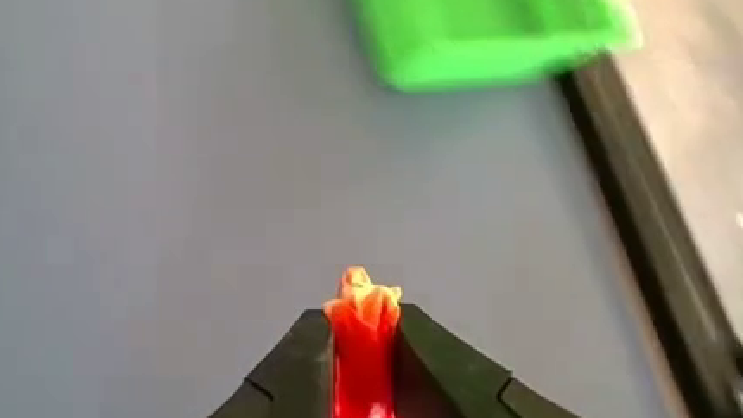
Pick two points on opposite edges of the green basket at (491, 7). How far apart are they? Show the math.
Real size ~ 13.0 cm
Edge pixels: (358, 12), (629, 12)
Apparent size = 629 - 358 = 271 px
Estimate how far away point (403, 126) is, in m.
0.280
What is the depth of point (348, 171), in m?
0.263
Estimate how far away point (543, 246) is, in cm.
28.9
